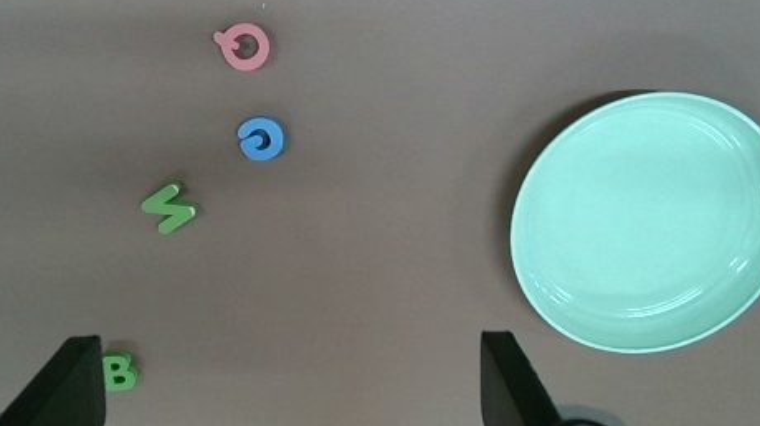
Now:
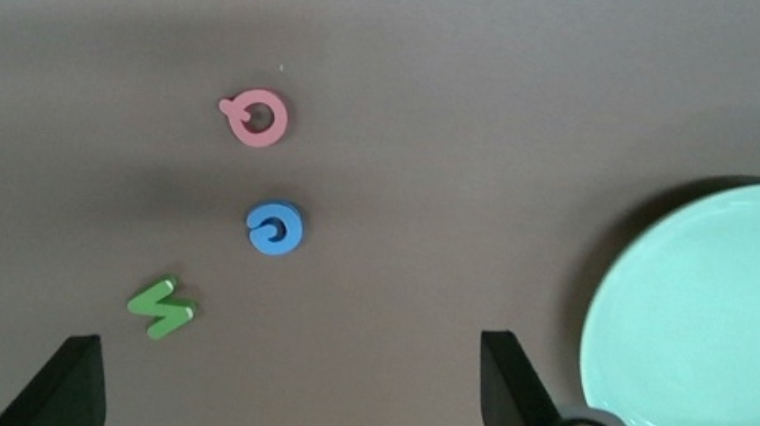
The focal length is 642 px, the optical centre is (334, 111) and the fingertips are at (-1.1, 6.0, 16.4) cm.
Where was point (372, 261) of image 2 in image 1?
[342, 166]
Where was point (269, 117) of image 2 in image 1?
[255, 46]
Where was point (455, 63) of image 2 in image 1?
[405, 0]
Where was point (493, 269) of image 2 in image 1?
[441, 171]
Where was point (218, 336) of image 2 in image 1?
[218, 230]
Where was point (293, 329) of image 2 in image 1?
[278, 224]
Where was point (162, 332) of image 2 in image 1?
[170, 228]
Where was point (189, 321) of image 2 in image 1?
[192, 218]
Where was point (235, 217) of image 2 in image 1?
[228, 130]
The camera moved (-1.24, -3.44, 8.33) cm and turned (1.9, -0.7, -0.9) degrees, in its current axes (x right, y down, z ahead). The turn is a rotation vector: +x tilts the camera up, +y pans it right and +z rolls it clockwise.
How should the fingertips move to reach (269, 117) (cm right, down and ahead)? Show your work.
In image 1: (255, 46)
Lens distortion: small
With the camera's turn undone = (255, 46) rotated by (-1.9, 0.7, 0.9) degrees = (264, 66)
Shift in y = 66 - 117 = -51 px
Pixels from centre = 66 - 111 = -45 px
Depth = (focal length · move down - pixels from centre · move ahead) / shift = (642 · (-3.44) - (-45) · 8.33) / (-51) = (-2208.48 - (-374.85)) / (-51) = -1833.63 / (-51) = 36.0 cm
Right of the camera = (x - centre x) · depth / focal length = (269 - 334) · 36.0 / 642 = -3.6 cm
Down from the camera = (y - centre y) · depth / focal length = (117 - 111) · 36.0 / 642 = 0.3 cm
Offset = (right, down, depth) - fingertips = (-3.6, 0.3, 36.0) - (-1.1, 6.0, 16.4) = (-2.5, -5.7, 19.6) cm
Between the fingers? no
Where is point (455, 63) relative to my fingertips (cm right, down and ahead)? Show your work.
In image 1: (405, 0)
Lens distortion: small
With the camera's turn undone = (405, 0) rotated by (-1.9, 0.7, 0.9) degrees = (414, 23)
Shift in x = 414 - 455 = -41 px
Pixels from centre = 414 - 334 = 80 px
Depth = (focal length · move right - pixels from centre · move ahead) / shift = (642 · (-1.24) - 80 · 8.33) / (-41) = (-796.08 - 666.4) / (-41) = -1462.48 / (-41) = 35.7 cm
Right of the camera = (x - centre x) · depth / focal length = (455 - 334) · 35.7 / 642 = 6.7 cm
Down from the camera = (y - centre y) · depth / focal length = (63 - 111) · 35.7 / 642 = -2.7 cm
Offset = (right, down, depth) - fingertips = (6.7, -2.7, 35.7) - (-1.1, 6.0, 16.4) = (7.8, -8.7, 19.3) cm
Between the fingers? no
